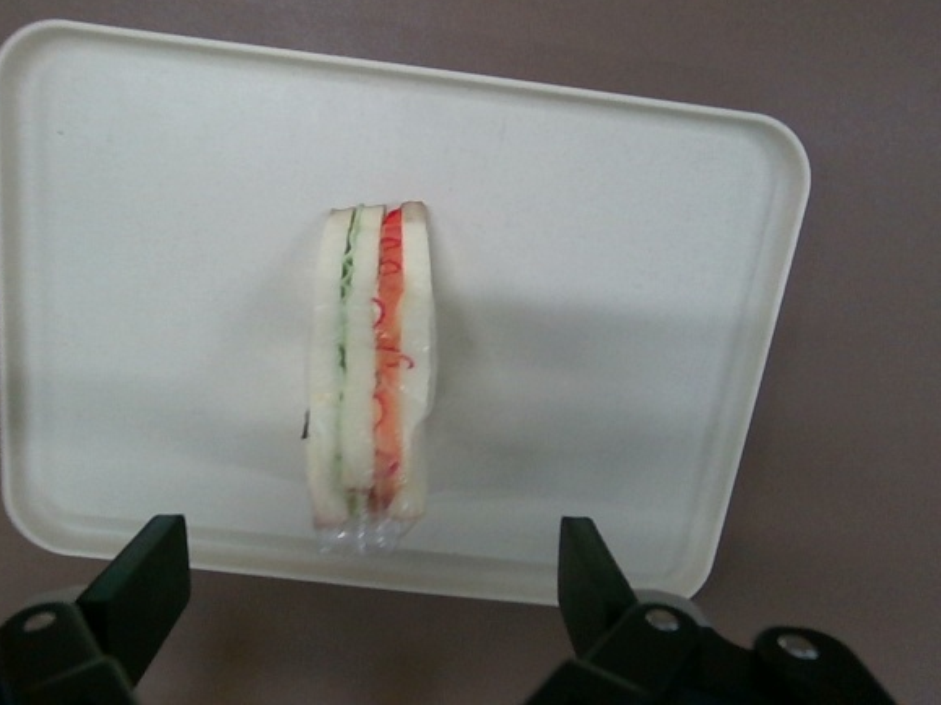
<question>How should I move, left or right, to get my gripper in line with the tray located at [147, 249]?</question>
<answer>Left for the tray located at [147, 249].</answer>
<question>Looking at this wrist-camera photo, should the end effector go up or down to be pointed right at the tray located at [147, 249]?</question>
<answer>Shift up.</answer>
<question>If the hand keeps moving straight where it points, how far until the fingertips are level with the tray located at [147, 249]? (Unit: millimetres)</question>
<answer>Around 158 mm to go.</answer>
